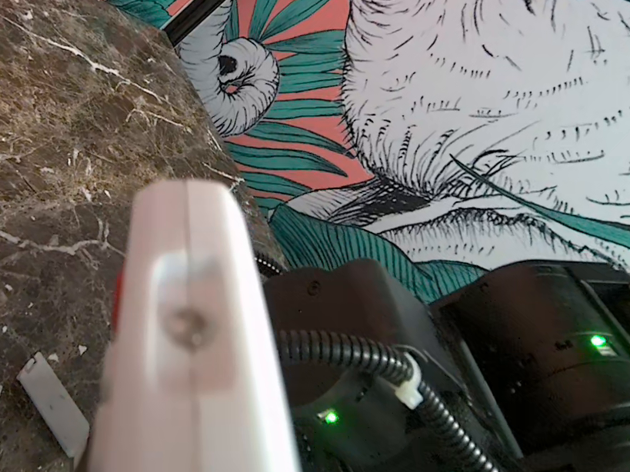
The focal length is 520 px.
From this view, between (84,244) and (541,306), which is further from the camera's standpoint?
(84,244)

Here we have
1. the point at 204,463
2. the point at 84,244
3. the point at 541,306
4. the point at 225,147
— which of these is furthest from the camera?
the point at 225,147

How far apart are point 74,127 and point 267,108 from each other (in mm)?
453

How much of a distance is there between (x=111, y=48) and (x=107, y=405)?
683mm

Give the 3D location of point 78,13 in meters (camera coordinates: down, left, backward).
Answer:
(-0.270, 0.307, -0.598)

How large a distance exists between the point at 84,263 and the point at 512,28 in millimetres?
656

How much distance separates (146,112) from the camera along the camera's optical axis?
25.09 inches

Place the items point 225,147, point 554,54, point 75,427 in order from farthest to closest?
point 225,147 > point 554,54 > point 75,427

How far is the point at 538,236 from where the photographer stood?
0.791m

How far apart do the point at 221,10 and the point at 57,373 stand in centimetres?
74.2

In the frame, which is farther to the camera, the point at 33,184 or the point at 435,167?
the point at 435,167

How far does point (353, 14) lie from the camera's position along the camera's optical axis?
0.840 meters

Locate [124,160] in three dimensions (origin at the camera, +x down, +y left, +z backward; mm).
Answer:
(-75, 208, -536)

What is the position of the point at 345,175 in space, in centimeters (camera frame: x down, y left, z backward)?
(-9.3, -4.0, -86.0)

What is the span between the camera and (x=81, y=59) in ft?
1.823

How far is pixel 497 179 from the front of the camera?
0.798 metres

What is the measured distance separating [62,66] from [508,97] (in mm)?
598

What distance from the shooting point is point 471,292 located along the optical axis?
278 mm

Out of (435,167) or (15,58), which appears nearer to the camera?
(15,58)

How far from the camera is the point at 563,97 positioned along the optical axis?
76.8 cm

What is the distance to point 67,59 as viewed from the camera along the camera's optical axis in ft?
1.724

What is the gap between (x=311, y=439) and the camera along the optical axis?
0.193 m

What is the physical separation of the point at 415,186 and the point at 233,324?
2.564 feet
